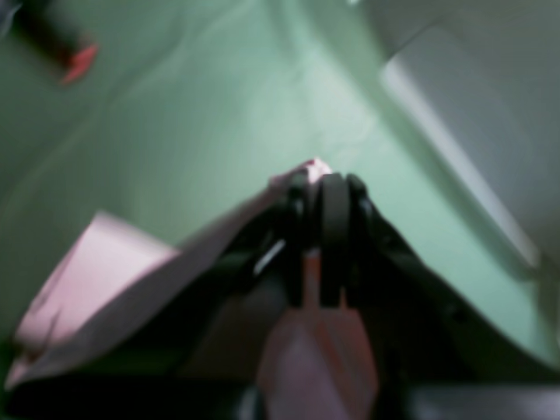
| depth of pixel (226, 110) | 37.3 cm |
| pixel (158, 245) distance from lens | 30.7 cm |
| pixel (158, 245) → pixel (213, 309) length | 26.4 cm |
